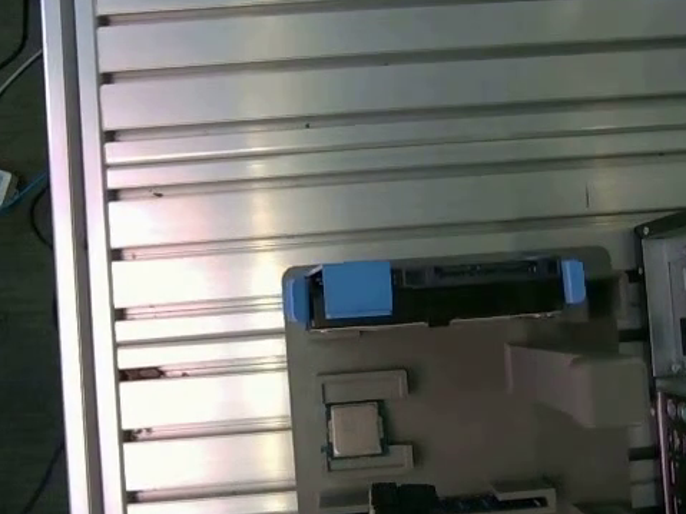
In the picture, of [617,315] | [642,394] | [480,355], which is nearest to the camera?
[642,394]

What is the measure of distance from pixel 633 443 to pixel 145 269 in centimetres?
34.5

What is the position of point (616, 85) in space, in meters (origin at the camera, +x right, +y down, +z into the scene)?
(0.188, -0.118, 0.390)

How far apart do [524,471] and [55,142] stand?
1.242 ft

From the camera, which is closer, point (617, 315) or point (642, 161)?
point (617, 315)

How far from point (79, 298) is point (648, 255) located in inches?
14.83

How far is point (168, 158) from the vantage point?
39.0 cm

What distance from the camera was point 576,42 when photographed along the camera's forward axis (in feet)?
1.292

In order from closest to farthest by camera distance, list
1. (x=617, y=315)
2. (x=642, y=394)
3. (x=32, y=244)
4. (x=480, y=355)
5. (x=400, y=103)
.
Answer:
1. (x=642, y=394)
2. (x=617, y=315)
3. (x=480, y=355)
4. (x=400, y=103)
5. (x=32, y=244)

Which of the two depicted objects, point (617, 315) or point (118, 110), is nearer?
point (617, 315)

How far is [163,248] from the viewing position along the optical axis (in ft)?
1.264

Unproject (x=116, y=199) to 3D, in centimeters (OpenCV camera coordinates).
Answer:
(-15.2, -3.8, 39.0)

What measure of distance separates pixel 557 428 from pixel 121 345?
0.960 feet

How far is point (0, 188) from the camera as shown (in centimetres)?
122.4

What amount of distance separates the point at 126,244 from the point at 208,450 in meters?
0.147

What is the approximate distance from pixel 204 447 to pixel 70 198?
18.7 cm

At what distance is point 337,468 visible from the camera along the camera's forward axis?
0.349 metres

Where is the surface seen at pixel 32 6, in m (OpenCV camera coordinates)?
(-0.680, -0.547, 1.293)

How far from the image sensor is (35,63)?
50.11 inches

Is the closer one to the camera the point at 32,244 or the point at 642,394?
the point at 642,394

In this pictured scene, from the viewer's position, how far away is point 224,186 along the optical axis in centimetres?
38.8

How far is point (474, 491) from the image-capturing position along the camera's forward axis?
13.97 inches

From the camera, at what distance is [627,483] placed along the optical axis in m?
0.356
